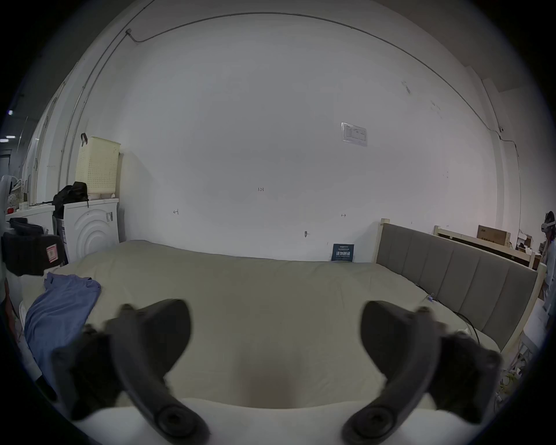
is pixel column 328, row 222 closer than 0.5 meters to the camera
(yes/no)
No
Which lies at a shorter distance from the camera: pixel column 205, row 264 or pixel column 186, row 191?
Looks like pixel column 205, row 264.
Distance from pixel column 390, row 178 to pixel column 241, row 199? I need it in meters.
Close to 1.184 meters.
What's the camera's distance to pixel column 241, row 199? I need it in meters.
The camera is 1.088 meters from pixel column 241, row 199.
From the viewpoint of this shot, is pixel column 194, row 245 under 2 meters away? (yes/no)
Yes
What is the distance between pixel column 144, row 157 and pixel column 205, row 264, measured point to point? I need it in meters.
Estimated: 1.043 meters.
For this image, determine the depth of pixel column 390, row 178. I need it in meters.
Approximately 1.114 meters.
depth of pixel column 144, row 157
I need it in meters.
1.004 meters from the camera.
